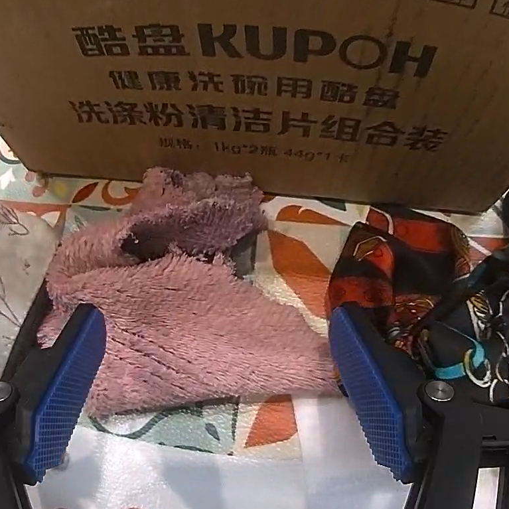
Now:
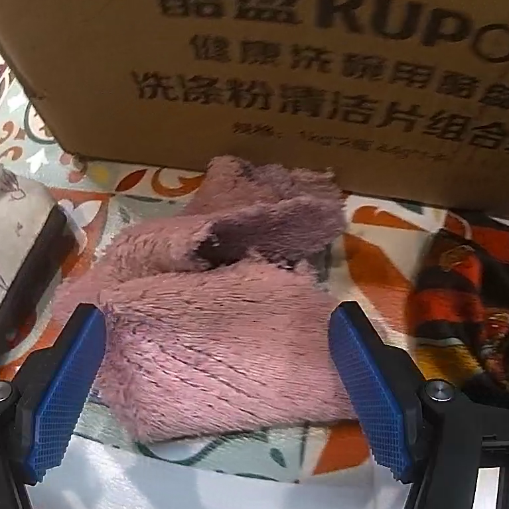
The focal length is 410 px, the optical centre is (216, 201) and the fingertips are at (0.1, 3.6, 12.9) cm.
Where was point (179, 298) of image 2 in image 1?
[112, 288]
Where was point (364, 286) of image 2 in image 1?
[287, 276]
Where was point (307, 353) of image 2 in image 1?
[226, 334]
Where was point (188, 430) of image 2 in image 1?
[129, 404]
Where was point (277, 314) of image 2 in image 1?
[196, 300]
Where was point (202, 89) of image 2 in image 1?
[126, 112]
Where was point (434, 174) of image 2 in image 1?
[346, 172]
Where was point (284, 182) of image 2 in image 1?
[209, 188]
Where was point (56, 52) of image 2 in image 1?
[10, 88]
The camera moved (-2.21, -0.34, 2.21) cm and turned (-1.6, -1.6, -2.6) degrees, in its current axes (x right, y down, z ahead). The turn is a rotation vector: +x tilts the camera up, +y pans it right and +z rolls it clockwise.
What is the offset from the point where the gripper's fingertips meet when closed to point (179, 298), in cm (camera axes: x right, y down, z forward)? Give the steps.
Match in image 1: (112, 288)
Lens distortion: small
With the camera's turn undone = (112, 288) rotated by (1.6, 1.6, 2.6) degrees = (121, 271)
Shift in x = 121 - 179 = -58 px
Pixels from centre = 121 - 216 = -95 px
Depth = (focal length * move right - pixels from centre * move ahead) / shift = (410 * (-2.21) - (-95) * 2.21) / (-58) = (-906.1 - (-209.95)) / (-58) = -696.15 / (-58) = 12.0 cm
Right of the camera = (x - centre x) * depth / focal length = (179 - 216) * 12.0 / 410 = -1.1 cm
Down from the camera = (y - centre y) * depth / focal length = (298 - 201) * 12.0 / 410 = 2.8 cm
From the fingertips = (right, down, depth) - fingertips = (-1.1, 2.8, 12.0) - (0.1, 3.6, 12.9) = (-1.2, -0.8, -0.9) cm
Would the fingertips close on that exact spot? yes
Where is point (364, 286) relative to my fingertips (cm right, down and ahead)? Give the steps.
Match in image 1: (287, 276)
Lens distortion: too large to triangulate
Depth by eye ~ 14.1 cm
Right of the camera ~ 5.4 cm
Down from the camera ~ 3.1 cm
From the fingertips = (right, down, depth) - fingertips = (5.4, 3.1, 14.1) - (0.1, 3.6, 12.9) = (5.3, -0.5, 1.2) cm
Would the fingertips close on that exact spot? no
